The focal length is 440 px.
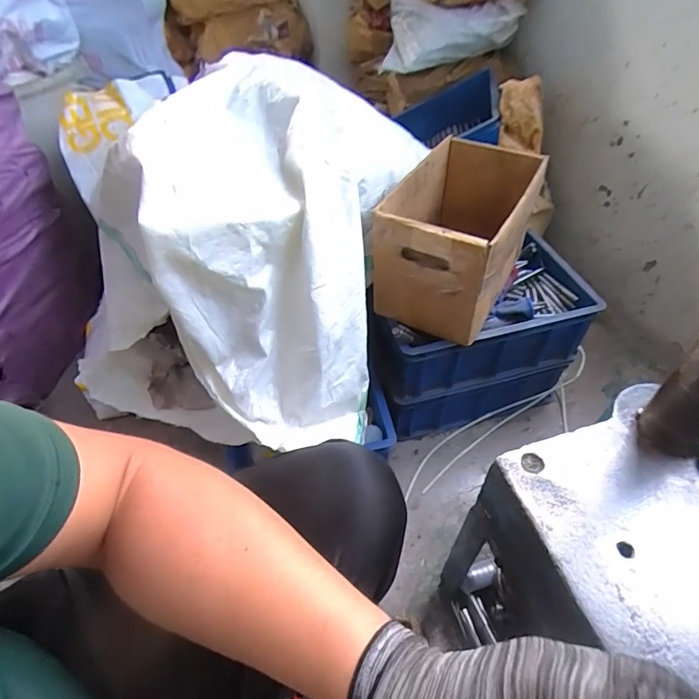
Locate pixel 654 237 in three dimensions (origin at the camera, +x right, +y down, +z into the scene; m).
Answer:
(0.734, -0.268, 1.031)

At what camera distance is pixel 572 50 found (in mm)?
1179

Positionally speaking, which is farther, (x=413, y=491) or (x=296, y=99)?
(x=413, y=491)

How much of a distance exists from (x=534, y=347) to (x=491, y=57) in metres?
0.94

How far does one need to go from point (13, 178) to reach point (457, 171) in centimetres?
86.1

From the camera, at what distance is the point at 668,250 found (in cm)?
100.6

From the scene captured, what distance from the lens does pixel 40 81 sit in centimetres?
116.6

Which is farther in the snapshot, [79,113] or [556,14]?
[556,14]

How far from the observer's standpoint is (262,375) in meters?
0.67

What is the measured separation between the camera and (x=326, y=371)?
2.122ft

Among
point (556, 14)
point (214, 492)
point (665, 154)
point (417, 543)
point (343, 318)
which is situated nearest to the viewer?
point (214, 492)

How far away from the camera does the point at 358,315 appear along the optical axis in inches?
25.90

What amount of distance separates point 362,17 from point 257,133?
3.461 ft

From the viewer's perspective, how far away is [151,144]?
2.199ft

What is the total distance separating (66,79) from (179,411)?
1.03 metres

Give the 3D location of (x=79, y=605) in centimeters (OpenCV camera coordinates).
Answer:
(-22.1, 21.0, 37.3)

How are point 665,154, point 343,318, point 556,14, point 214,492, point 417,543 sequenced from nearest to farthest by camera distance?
1. point 214,492
2. point 343,318
3. point 417,543
4. point 665,154
5. point 556,14

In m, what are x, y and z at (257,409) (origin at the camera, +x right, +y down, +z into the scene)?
(-0.135, 0.090, 0.662)

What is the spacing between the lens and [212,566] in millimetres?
290

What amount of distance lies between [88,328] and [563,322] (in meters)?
1.05

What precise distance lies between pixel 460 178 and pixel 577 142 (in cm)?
58.1

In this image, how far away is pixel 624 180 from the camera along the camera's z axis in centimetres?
107.9

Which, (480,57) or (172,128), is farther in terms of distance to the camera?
(480,57)
